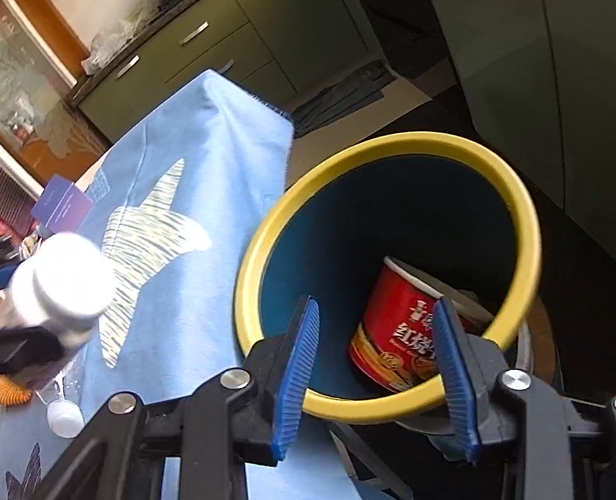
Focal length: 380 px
Operator: From the camera's point of view, which is nearer: point 367,340 or point 457,356?
Robot: point 457,356
Operator: farther from camera: point 141,342 than point 269,433? Answer yes or no.
Robot: yes
Operator: Please compare point 576,60 and point 319,46 and say which is nearer to the camera.
Robot: point 576,60
Operator: How far away does point 97,282 sit from the point where this was shot? Roughly is fine.
Robot: about 15 centimetres
Operator: What is the direct line distance between point 269,433 and point 367,340? Roughly is fine.
Robot: about 31 centimetres
Operator: How far off is point 97,282 from point 576,60? Roughly is fine.
Robot: about 60 centimetres
